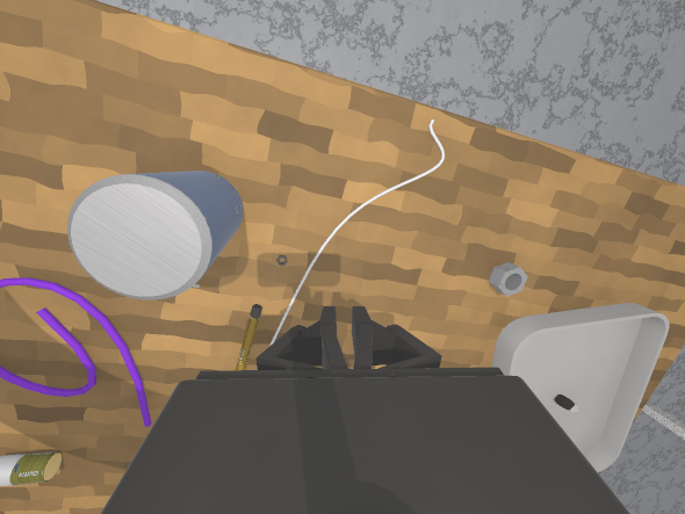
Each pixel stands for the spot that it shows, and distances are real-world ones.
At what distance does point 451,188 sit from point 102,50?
1.040 feet

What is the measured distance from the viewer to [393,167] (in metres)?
0.267

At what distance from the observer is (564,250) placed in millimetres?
340

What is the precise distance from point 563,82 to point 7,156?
59.74 inches

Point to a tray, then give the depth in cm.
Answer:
(586, 369), 41.3 cm

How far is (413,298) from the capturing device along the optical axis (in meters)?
0.320

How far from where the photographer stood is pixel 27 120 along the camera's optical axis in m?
0.199

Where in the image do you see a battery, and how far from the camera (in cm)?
(22, 469), 26.7 cm

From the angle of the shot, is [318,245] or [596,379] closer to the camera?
[318,245]

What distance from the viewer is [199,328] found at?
28.0 cm

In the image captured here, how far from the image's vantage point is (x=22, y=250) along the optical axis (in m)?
0.225

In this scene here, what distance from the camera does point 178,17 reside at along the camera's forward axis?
0.770 metres

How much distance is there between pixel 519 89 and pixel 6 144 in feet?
4.454

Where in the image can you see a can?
[153, 230]

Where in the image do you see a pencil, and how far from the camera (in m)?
[249, 337], 0.283 m

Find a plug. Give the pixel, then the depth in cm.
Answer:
(565, 403), 40.9 cm

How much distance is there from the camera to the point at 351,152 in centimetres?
25.5

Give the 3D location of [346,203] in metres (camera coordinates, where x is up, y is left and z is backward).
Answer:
(0.053, -0.003, -0.269)

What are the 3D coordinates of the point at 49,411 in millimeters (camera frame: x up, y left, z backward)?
(-161, 307, -276)

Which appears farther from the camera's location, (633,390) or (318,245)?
(633,390)

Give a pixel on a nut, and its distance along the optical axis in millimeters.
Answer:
[512, 282], 331 millimeters

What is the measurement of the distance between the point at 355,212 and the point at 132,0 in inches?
40.44
